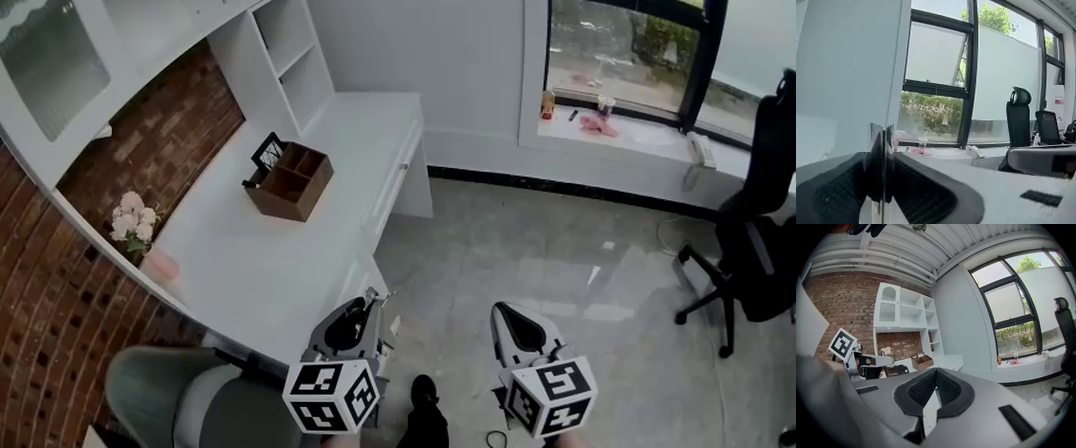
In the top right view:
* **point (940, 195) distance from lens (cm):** 8.0
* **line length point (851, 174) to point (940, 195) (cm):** 5.5
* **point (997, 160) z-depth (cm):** 198.7
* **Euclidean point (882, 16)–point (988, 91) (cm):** 169.8
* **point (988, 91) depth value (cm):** 218.0
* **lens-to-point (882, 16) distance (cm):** 110.5
